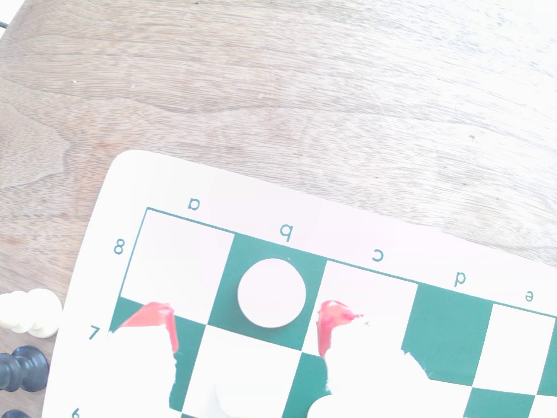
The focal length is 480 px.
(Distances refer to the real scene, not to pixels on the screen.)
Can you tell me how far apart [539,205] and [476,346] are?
0.073 meters

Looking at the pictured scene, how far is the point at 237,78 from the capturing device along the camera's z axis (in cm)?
20.3

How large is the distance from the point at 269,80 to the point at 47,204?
0.112m

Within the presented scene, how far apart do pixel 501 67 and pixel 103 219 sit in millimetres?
203

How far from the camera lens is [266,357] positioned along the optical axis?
174 mm

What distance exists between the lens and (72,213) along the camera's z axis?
0.613ft

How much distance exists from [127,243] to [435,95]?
149 millimetres

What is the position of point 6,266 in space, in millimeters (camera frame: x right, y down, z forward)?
(-122, 25, 181)

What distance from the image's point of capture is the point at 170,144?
195mm

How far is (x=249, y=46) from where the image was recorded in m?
0.207

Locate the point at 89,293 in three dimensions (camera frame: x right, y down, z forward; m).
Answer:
(-0.077, 0.034, 0.179)

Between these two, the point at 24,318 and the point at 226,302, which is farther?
the point at 226,302

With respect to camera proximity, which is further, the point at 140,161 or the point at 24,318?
the point at 140,161

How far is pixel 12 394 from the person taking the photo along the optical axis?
16.8cm

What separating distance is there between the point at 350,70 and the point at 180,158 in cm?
8.5

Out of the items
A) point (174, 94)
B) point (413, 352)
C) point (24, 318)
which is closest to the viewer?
point (24, 318)

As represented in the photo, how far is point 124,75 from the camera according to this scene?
0.665ft

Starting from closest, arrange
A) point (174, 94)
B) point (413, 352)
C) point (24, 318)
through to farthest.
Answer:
1. point (24, 318)
2. point (413, 352)
3. point (174, 94)

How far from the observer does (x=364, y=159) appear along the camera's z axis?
7.66 inches

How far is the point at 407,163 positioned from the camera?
0.195 metres

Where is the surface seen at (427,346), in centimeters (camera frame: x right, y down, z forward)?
(5.9, 5.5, 17.6)

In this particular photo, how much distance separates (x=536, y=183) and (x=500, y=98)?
4.5 centimetres

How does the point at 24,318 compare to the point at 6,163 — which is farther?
the point at 6,163
